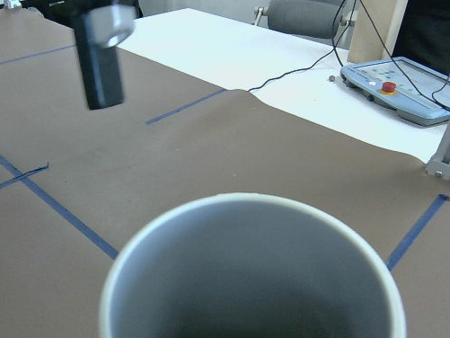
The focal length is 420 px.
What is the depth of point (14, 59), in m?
0.876
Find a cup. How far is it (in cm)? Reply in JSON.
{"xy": [238, 274], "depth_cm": 15.0}
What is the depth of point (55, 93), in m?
0.745
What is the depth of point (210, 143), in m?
0.610
